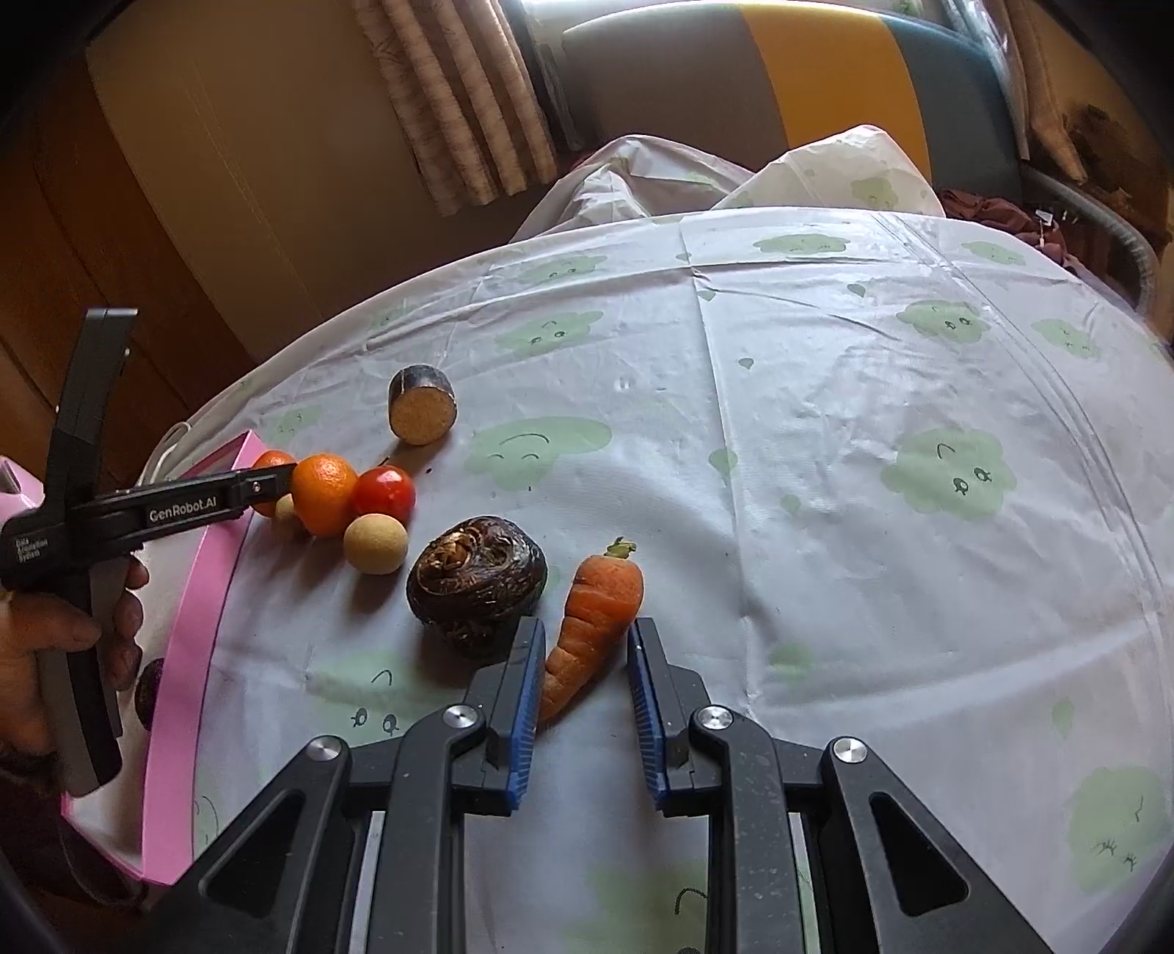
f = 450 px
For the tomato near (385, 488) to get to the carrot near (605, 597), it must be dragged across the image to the right.
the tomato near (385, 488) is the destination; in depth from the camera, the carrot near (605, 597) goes farther
